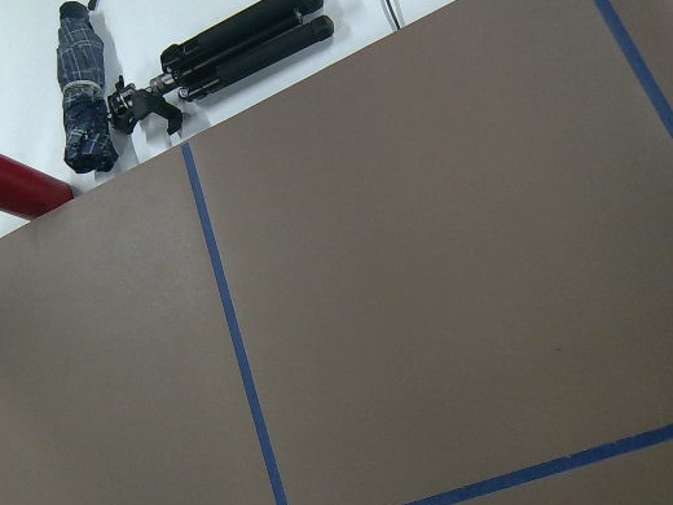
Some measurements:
The spot at x=500, y=504 is how far from the camera?
approximately 45.1 cm
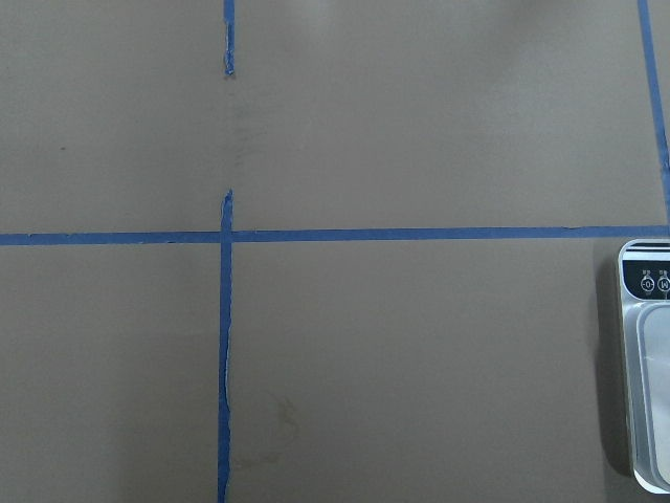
The spot at x=590, y=218 is how far from the camera?
approximately 43.4 cm
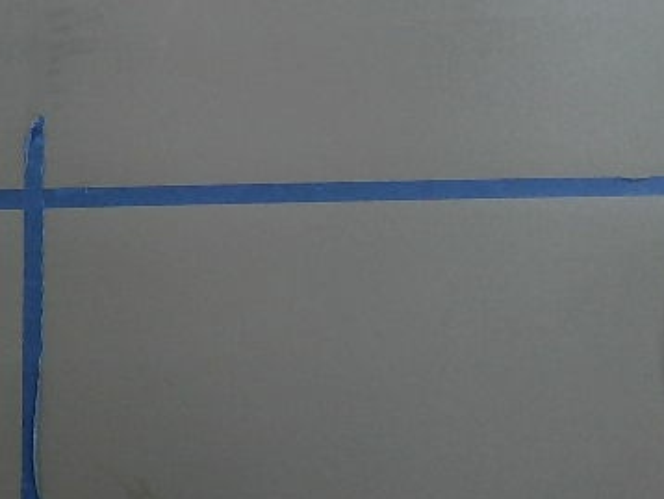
The spot at x=577, y=12 is how far from the camera?
approximately 46.5 cm
